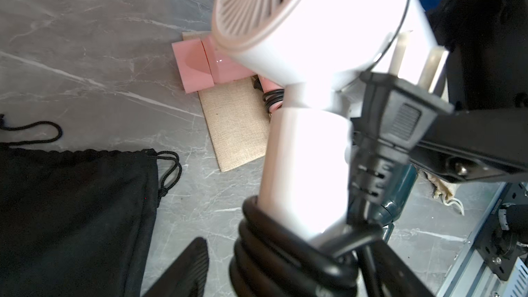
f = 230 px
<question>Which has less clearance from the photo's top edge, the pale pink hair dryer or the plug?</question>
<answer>the pale pink hair dryer</answer>
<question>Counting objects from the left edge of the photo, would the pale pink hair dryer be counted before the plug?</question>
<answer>yes</answer>
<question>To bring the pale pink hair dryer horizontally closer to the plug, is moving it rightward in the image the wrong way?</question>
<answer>no</answer>
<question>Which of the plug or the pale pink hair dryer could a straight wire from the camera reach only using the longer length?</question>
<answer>the pale pink hair dryer</answer>
